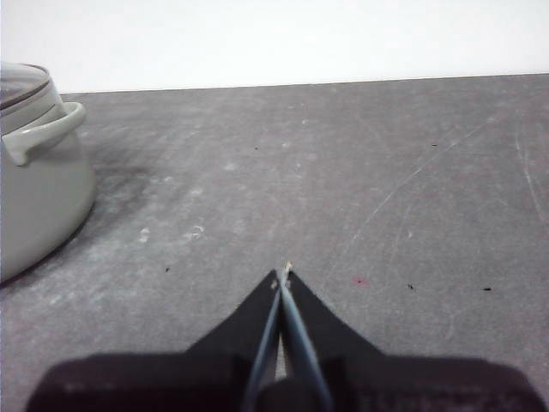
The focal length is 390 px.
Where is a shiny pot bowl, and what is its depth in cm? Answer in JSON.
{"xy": [48, 180], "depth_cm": 31.6}
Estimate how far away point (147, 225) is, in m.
0.384
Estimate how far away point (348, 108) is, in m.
0.613
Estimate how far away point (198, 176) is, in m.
0.463
